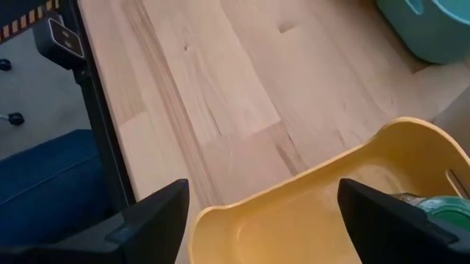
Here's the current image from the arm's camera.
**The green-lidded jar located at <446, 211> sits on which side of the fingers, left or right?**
Confirmed: right.

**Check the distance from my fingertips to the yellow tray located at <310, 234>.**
About 16.6 centimetres from the yellow tray located at <310, 234>.

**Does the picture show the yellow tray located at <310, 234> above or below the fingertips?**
In the picture, the yellow tray located at <310, 234> is below the fingertips.

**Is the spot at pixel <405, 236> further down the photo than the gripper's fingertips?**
Yes.

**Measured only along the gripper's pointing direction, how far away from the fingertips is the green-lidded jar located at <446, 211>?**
Looks like 2.6 centimetres.

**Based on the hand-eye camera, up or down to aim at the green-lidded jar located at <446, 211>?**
It has to go down to point at the green-lidded jar located at <446, 211>.

